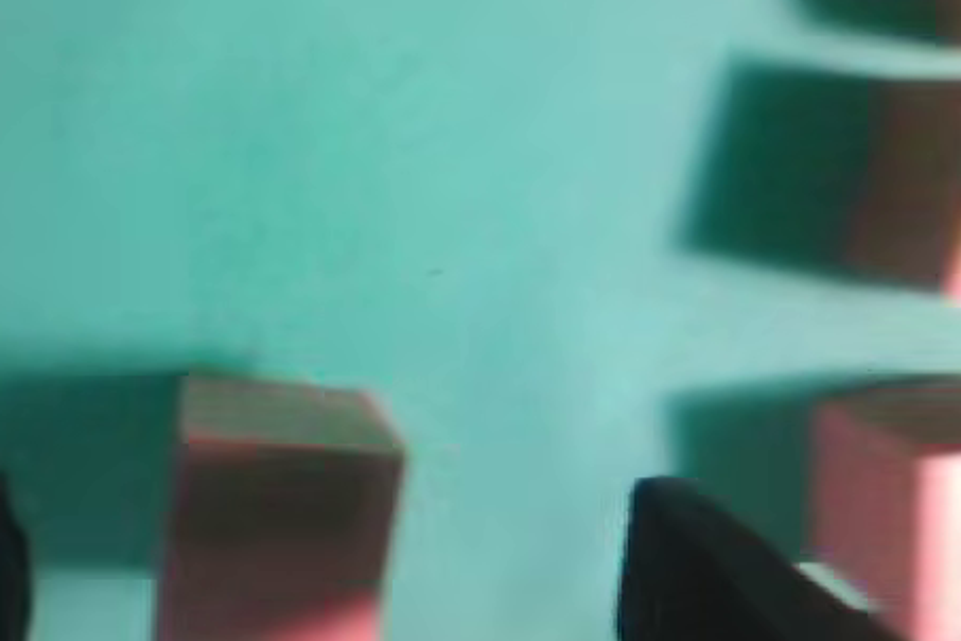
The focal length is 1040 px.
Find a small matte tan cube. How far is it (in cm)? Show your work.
Location: (925, 230)
Edge pixels: (924, 83), (924, 287)
Apparent size = 287 − 83 = 204 px
Physical size ≈ 3.1 cm
Distance from the camera = focal length × physical size / apparent size = 1040 × 3.1 / 204 = 15.8 cm
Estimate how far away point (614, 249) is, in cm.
16.1
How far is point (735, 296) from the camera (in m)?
0.17
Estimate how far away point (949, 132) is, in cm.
14.8
